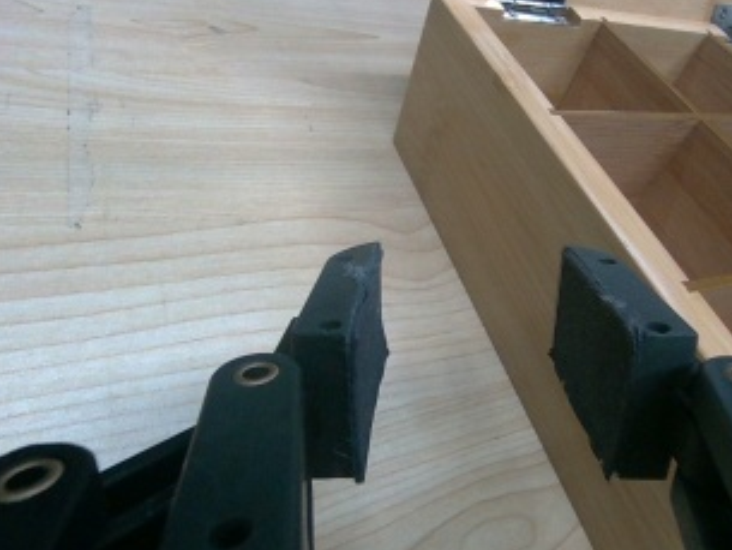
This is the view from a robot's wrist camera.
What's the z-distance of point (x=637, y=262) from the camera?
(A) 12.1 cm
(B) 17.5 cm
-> A
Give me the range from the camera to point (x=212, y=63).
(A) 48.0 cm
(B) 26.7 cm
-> B
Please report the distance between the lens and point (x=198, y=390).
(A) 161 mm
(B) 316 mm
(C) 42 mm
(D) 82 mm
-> A
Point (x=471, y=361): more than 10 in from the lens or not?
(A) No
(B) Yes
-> A
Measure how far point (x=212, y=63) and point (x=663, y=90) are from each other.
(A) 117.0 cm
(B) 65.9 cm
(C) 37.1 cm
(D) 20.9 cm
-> D
